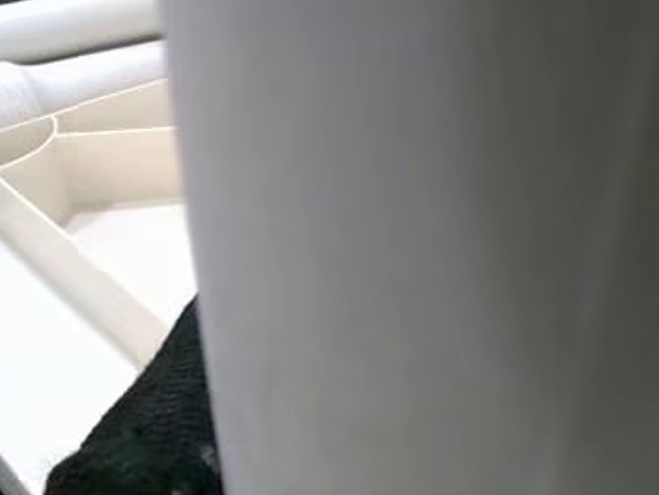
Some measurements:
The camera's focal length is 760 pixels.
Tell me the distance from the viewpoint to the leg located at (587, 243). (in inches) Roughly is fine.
2 in.
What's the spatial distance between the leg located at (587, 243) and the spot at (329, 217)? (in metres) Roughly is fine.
0.02 m.
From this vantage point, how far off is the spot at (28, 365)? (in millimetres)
245 mm.
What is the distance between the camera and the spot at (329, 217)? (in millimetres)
53 mm.
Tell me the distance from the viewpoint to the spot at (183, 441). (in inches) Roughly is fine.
3 in.
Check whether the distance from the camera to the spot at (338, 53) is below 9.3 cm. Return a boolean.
True
